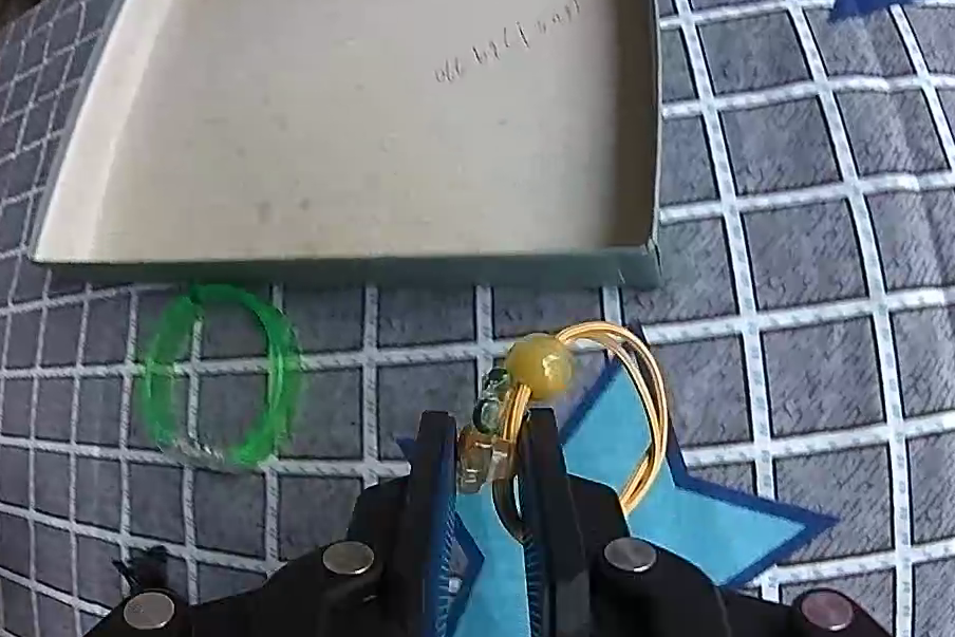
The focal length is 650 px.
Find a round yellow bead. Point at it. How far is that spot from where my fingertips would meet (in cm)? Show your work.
Where the fingertips would meet: pixel (486, 448), depth ≈ 12.9 cm
Round yellow bead: pixel (537, 360), depth ≈ 12.3 cm
Ahead = object depth - fingertip depth = 12.3 - 12.9 = -0.6 cm
Right of the fingertips ≈ 1.0 cm
Down from the fingertips ≈ -1.9 cm
Straight-line distance = sqrt(ahead^2 + right^2 + down^2) = sqrt((-0.6)^2 + 1.0^2 + (-1.9)^2) = 2.2 cm
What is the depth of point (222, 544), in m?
0.227
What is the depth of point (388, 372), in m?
0.225
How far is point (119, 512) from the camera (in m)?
0.248
